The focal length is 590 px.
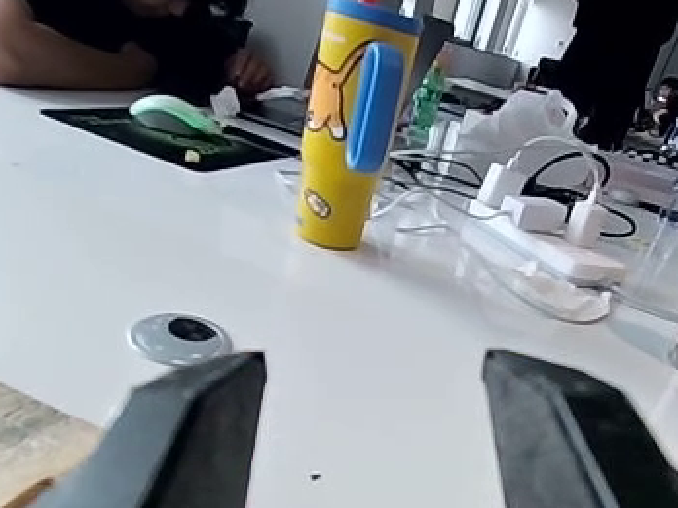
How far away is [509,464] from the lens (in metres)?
0.08

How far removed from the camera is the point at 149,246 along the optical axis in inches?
19.06

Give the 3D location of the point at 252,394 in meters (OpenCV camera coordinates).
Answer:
(-0.014, 0.023, 0.094)

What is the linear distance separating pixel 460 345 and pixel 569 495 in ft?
1.27

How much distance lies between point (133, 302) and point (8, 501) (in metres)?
0.21

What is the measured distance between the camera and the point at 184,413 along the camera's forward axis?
7.2 cm

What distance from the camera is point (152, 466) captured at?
0.210 feet

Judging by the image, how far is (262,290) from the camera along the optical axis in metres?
0.46

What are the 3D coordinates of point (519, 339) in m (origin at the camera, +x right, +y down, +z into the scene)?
(0.150, 0.071, 0.483)

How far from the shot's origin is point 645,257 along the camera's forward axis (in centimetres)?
83.5

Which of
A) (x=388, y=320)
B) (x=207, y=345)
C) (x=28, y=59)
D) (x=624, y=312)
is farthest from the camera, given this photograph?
(x=28, y=59)

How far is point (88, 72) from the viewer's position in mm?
979

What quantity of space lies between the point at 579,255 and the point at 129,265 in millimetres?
479

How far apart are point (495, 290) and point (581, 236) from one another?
0.589ft

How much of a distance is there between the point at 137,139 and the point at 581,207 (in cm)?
55.5

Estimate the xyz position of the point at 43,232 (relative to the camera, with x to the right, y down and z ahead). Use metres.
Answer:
(-0.222, -0.014, 0.462)

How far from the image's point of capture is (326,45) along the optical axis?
0.55m

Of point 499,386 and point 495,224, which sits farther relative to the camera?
point 495,224

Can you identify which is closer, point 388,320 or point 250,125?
point 388,320

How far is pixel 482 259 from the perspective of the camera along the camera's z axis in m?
0.66

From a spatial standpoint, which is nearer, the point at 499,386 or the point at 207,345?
the point at 499,386

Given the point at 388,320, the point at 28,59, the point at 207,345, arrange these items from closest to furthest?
the point at 207,345 < the point at 388,320 < the point at 28,59

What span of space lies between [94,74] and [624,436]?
1056 mm
